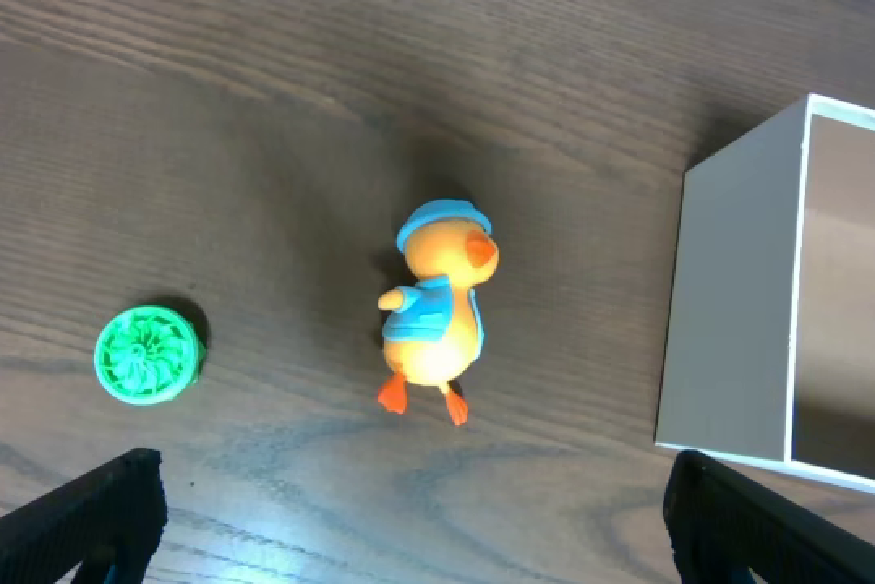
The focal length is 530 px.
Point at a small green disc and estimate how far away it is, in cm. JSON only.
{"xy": [149, 351], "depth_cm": 27.6}
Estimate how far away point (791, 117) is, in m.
0.273
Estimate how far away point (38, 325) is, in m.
0.294
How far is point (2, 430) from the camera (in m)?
0.282
